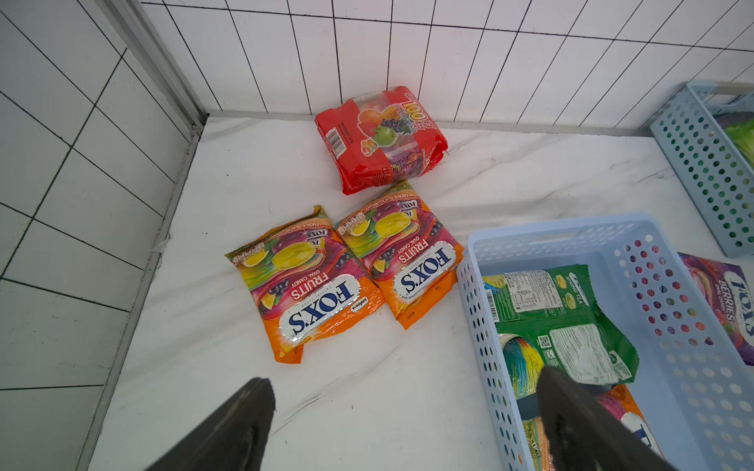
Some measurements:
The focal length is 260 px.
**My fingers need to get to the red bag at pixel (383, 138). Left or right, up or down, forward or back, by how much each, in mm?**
6mm left / 35mm up / 329mm forward

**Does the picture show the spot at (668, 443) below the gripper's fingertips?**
yes

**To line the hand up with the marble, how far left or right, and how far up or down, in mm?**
8mm left / 200mm down

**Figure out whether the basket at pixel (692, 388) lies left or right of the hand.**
right

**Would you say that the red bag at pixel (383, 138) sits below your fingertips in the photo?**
no

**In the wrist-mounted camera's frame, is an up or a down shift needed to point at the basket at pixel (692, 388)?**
down

